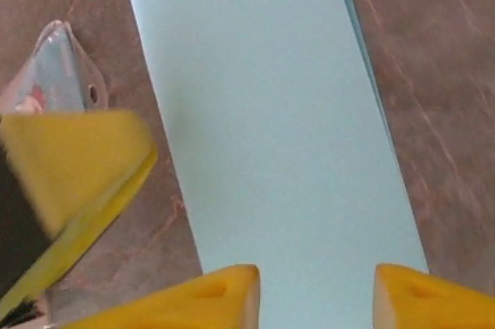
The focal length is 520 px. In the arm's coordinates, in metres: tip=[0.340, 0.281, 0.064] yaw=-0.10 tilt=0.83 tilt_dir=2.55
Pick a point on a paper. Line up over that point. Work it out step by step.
Paper: pixel (287, 163)
Where the gripper would land: (449, 225)
Error right in the picture: about -0.056 m
Error up in the picture: about 0.007 m
Picture right, in the arm's axes = (cos(yaw), sin(yaw)) = (cos(-0.10), sin(-0.10)) = (0.995, -0.100)
Picture up, in the arm's axes = (-sin(yaw), cos(yaw)) = (0.100, 0.995)
Move = error right * picture right + error up * picture up = -0.056 * (0.995, -0.100) + 0.007 * (0.100, 0.995) = (-0.055, 0.013) m
Goal = tip + move = (0.340, 0.281) + (-0.055, 0.013) = (0.285, 0.294) m
Distance to move = sqrt((-0.055)^2 + 0.013^2) = 0.057 m
Lined up to begin with (within 0.02 m)? 0.057 >= 0.02, so no
